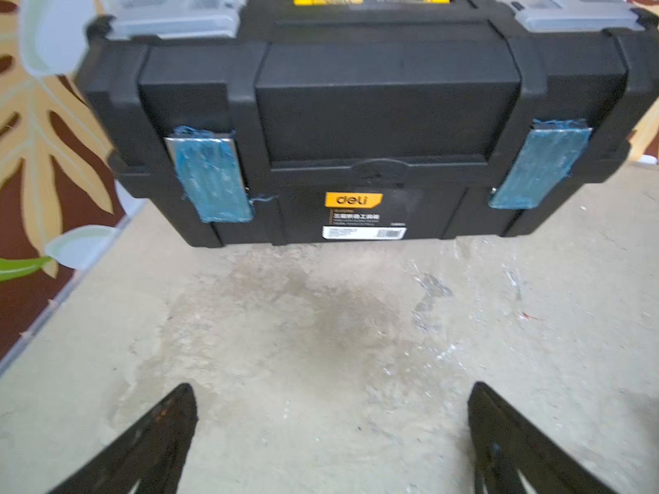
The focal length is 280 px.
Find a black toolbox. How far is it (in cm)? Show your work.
Position in the image: (370, 107)
Edges: (101, 124), (636, 124)
Size in the image = 636 - 101 = 535 px
Physical size ~ 36.7 cm
Depth = focal length * physical size / size in the image = 280 * 36.7 / 535 = 19.2 cm
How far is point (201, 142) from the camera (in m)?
0.185
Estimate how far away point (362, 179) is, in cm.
21.9
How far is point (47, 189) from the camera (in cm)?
28.7
